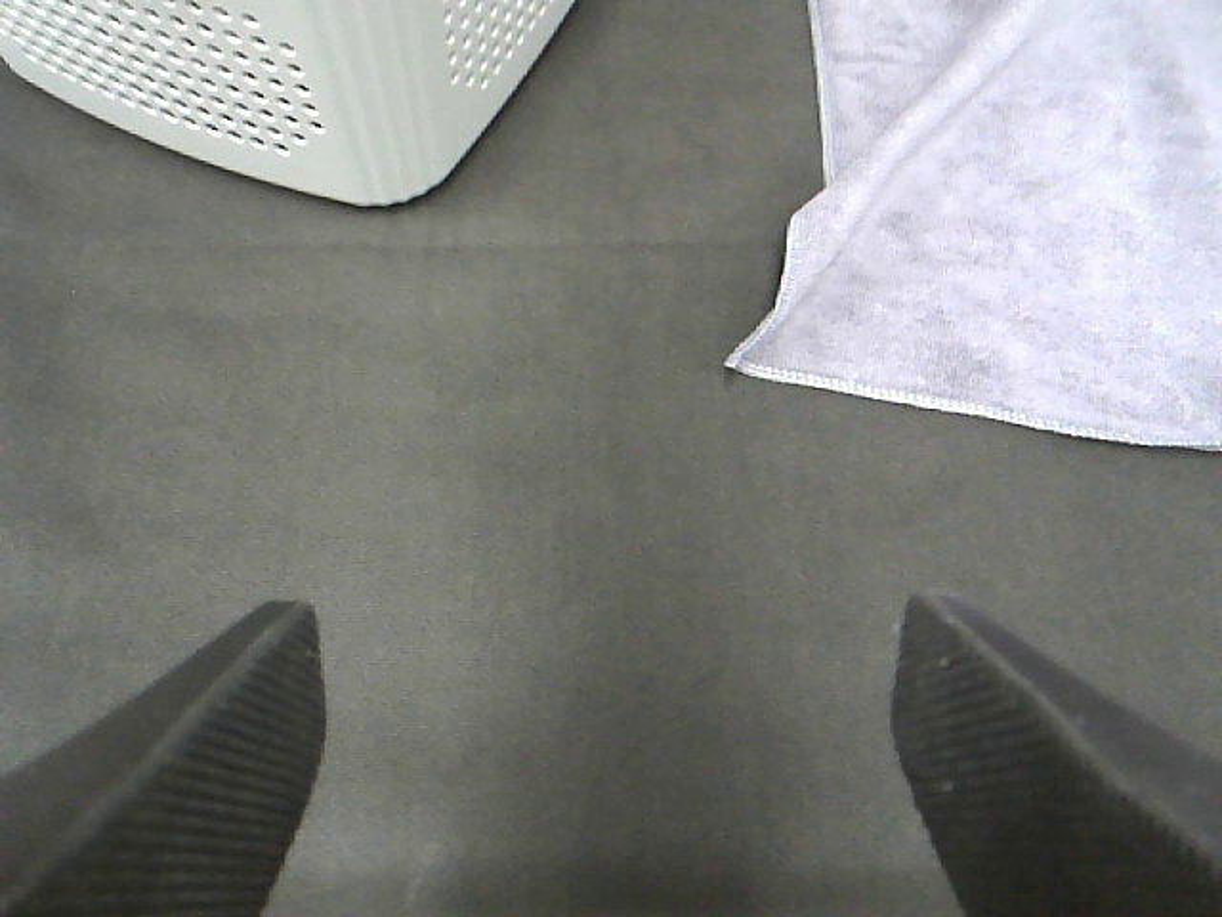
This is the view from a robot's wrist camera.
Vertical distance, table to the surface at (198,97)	5.6 cm
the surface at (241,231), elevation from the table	0.0 cm
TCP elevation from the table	22.4 cm
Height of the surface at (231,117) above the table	5.2 cm
